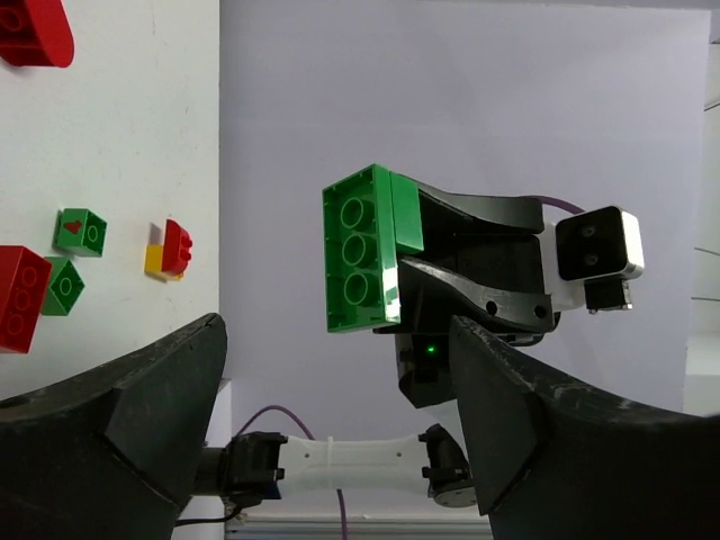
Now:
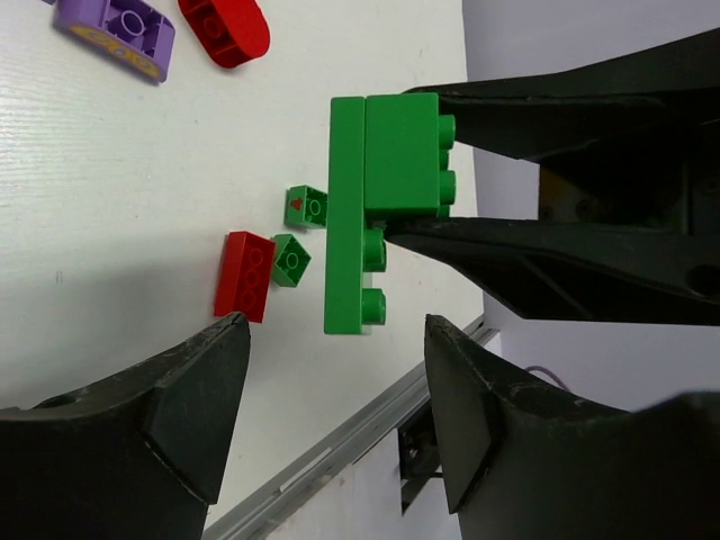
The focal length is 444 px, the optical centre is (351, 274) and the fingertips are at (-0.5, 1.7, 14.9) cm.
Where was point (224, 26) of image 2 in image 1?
[29, 22]
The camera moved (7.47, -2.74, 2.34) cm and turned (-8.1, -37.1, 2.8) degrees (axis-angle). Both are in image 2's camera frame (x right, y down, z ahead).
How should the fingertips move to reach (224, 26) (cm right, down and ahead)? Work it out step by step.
Match in image 1: (29, 22)
Lens distortion: small
Without the rotation = (29, 22) rotated by (8.1, 37.1, -2.8) degrees = (339, 4)
Disparity in x = 339 − 224 = 115 px
Pixels from centre = 339 − 351 = -12 px
Depth = (focal length × move right − pixels from centre × move ahead) ÷ disparity = (444 × 7.47 − (-12) × 2.34) ÷ 115 = (3316.68 − (-28.08)) ÷ 115 = 3344.76 ÷ 115 = 29.1 cm
Right of the camera ≈ -8.5 cm
Down from the camera ≈ -16.5 cm
Offset = (right, down, depth) − fingertips = (-8.5, -16.5, 29.1) − (-0.5, 1.7, 14.9) = (-8.0, -18.2, 14.2) cm
Between the fingers? no
